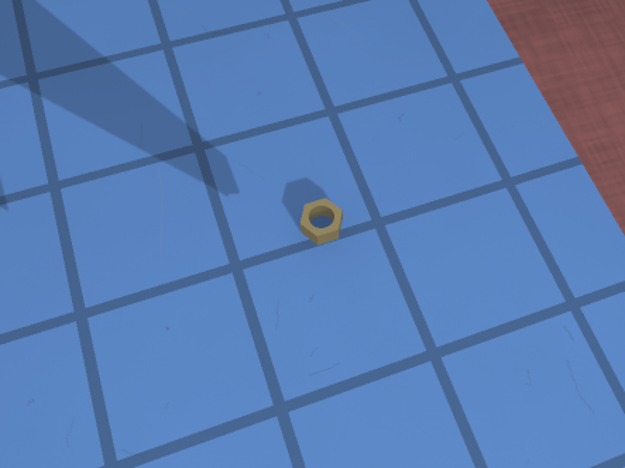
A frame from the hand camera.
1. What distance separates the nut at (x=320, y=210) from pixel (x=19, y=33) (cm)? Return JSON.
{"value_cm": 14.1}
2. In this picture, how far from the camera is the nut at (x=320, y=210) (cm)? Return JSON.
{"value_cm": 24.1}
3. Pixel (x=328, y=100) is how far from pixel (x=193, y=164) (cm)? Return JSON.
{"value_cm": 5.5}
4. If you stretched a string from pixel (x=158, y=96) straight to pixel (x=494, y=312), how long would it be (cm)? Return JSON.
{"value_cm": 14.5}
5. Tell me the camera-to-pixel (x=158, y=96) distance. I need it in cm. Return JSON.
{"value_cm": 27.1}
